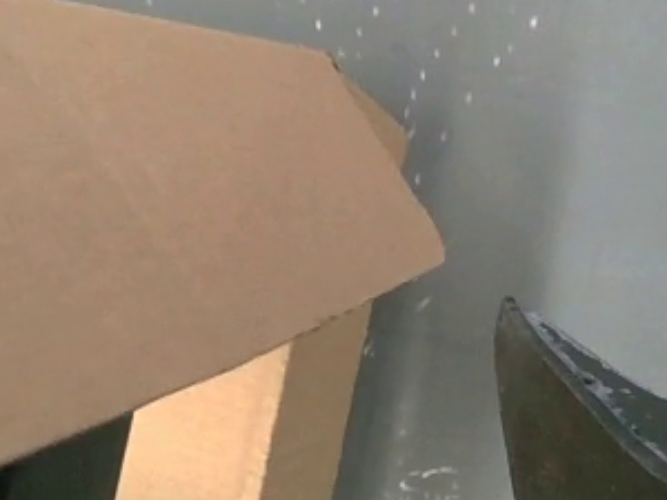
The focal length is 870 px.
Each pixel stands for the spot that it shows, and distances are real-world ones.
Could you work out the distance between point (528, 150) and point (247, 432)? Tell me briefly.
The distance is about 12.5 centimeters.
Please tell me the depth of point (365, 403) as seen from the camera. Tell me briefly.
Depth: 27.9 centimeters.
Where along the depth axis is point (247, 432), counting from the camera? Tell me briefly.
Point (247, 432) sits about 27.7 centimeters away.
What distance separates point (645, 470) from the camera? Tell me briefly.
8.3 centimeters, roughly.
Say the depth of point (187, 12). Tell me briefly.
Depth: 30.8 centimeters.
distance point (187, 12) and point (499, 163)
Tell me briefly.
It comes to 12.4 centimeters.
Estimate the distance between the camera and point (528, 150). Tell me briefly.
27.2 centimeters, roughly.
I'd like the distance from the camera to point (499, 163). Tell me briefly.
Maybe 27.4 centimeters.
